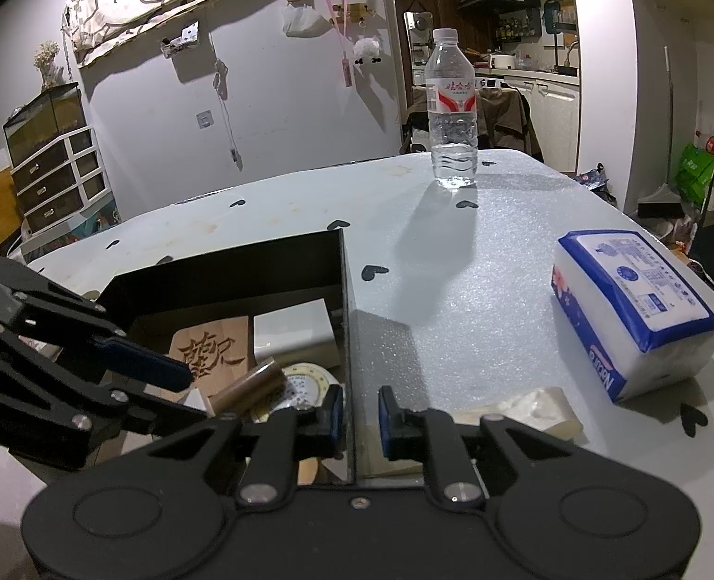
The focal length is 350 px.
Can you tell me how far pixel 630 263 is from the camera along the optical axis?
7.04 inches

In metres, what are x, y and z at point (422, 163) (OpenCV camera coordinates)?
(0.110, -0.217, 0.562)

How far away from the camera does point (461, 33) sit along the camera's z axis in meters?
2.49

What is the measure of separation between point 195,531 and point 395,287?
10.09 inches

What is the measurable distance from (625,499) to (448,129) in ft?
1.50

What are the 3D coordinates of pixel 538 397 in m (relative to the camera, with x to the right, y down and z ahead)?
(0.100, 0.058, 0.167)

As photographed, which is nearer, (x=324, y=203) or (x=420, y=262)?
(x=420, y=262)

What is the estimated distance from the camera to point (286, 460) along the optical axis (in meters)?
0.06

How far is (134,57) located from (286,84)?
59.4cm

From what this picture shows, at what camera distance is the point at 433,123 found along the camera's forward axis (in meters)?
0.43

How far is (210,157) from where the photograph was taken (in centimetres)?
110.4

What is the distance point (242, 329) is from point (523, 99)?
121.1cm

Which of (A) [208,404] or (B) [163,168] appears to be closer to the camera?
(A) [208,404]

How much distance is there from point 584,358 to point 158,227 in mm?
620

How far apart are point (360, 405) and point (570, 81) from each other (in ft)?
6.69

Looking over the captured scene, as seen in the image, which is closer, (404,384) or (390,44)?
(404,384)

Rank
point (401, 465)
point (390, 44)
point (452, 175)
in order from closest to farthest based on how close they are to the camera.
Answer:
point (401, 465)
point (452, 175)
point (390, 44)

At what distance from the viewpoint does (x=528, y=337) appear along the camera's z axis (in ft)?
0.72

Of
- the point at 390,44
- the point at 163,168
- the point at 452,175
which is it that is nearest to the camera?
the point at 452,175

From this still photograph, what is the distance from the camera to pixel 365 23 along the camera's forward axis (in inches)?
34.75

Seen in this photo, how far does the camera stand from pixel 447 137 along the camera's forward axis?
42.5 cm

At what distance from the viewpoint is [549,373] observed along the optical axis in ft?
0.63

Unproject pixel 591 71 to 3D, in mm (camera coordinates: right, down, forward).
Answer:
(1148, -1107, 1169)
